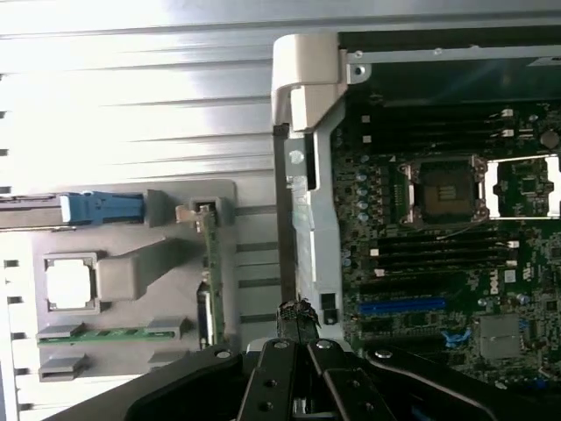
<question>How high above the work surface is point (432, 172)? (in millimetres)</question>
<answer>Approximately 16mm.</answer>
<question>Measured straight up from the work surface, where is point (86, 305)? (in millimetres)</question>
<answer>Approximately 20mm.</answer>
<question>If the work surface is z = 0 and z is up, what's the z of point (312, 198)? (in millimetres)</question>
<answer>Approximately 151mm.</answer>
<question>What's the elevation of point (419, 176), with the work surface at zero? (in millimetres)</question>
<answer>Approximately 17mm.</answer>
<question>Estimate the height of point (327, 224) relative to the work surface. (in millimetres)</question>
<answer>Approximately 165mm.</answer>
